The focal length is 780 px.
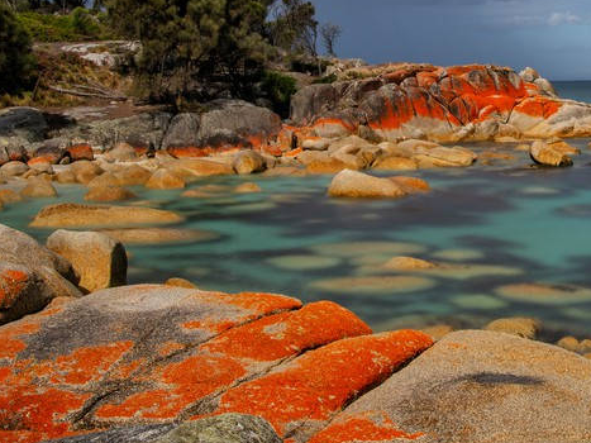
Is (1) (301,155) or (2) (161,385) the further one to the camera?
(1) (301,155)

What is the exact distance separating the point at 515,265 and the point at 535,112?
4241cm

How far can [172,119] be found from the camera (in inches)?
1982

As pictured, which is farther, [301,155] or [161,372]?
[301,155]

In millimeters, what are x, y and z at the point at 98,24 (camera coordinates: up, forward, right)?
(18082, 76152, -17134)

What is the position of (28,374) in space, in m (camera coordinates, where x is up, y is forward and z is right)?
(-1.35, 8.46, -2.34)

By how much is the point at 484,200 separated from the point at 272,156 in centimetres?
1676

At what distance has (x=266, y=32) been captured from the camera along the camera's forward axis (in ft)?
267

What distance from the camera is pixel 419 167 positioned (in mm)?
44646

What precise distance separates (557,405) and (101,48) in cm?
6137

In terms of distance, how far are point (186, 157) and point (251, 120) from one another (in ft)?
20.4

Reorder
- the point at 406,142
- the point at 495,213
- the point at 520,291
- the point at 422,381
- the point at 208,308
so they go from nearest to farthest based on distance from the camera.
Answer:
the point at 422,381 < the point at 208,308 < the point at 520,291 < the point at 495,213 < the point at 406,142

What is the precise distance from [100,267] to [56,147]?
31.2 meters

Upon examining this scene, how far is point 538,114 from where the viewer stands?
199 ft

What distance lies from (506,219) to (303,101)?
30.8 meters

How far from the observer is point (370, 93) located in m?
57.4

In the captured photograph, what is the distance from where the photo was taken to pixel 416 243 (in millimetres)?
24826

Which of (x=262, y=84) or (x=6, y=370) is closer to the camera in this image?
(x=6, y=370)

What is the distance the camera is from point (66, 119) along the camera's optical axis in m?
50.9

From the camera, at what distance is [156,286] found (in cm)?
1062

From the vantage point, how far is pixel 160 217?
29.6 metres

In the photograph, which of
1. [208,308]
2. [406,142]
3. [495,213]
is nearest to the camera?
[208,308]

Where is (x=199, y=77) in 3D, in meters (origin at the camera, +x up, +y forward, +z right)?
(10.36, 58.57, -6.48)
